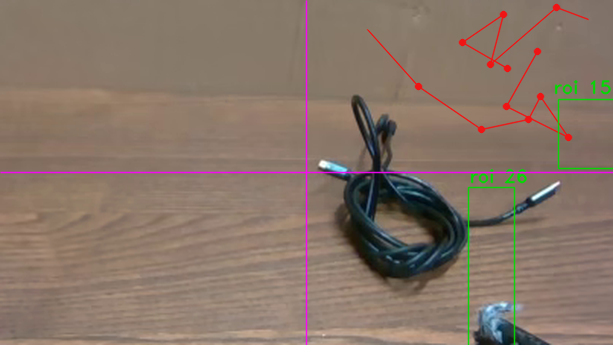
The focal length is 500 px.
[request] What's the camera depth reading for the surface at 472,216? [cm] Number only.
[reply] 45.9
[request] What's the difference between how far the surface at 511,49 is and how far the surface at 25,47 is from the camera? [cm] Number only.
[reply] 15.7
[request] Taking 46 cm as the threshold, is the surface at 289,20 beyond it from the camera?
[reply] Yes
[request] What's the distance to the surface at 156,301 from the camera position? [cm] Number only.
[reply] 31.0
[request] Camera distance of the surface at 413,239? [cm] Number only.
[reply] 41.5
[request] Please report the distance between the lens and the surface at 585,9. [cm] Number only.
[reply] 67.7
